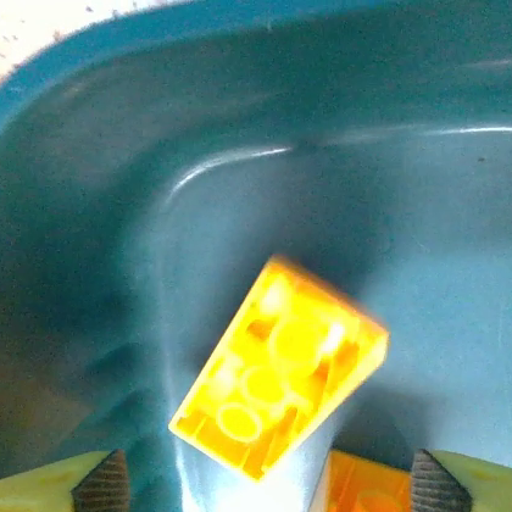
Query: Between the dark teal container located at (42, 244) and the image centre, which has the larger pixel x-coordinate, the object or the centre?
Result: The centre
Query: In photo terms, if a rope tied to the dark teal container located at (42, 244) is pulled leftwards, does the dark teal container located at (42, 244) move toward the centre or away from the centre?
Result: Away from the centre
